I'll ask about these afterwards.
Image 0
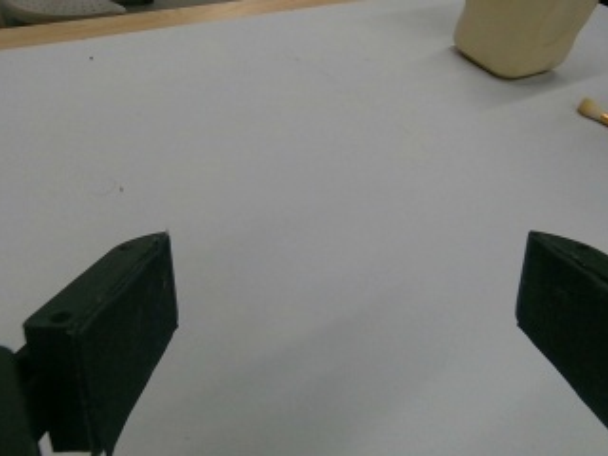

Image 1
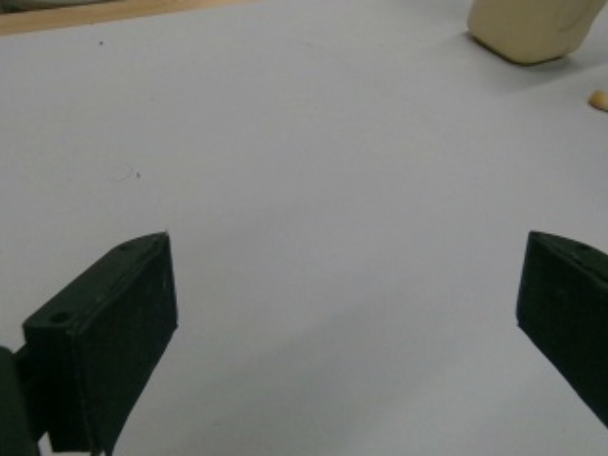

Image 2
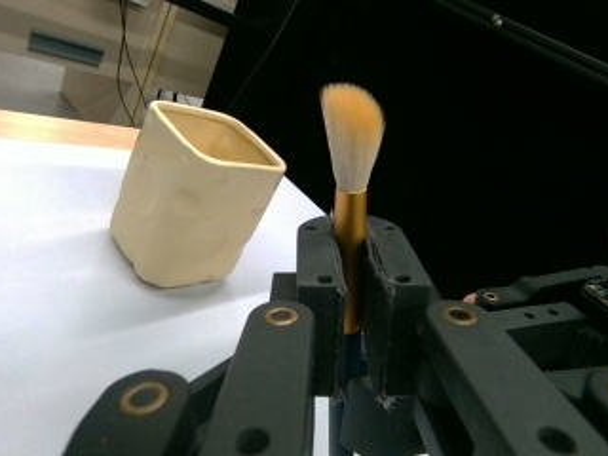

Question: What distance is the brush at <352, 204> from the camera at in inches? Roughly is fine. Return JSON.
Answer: {"estimate_in": 4}

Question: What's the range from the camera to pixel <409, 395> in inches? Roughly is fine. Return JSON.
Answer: {"estimate_in": 3}

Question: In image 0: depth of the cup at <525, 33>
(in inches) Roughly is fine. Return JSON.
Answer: {"estimate_in": 13}

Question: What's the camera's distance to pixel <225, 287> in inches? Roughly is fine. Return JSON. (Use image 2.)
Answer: {"estimate_in": 13}

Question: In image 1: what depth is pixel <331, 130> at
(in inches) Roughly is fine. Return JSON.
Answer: {"estimate_in": 10}

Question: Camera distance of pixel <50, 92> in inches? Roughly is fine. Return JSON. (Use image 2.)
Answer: {"estimate_in": 71}

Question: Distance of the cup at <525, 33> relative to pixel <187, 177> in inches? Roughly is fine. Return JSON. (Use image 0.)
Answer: {"estimate_in": 11}

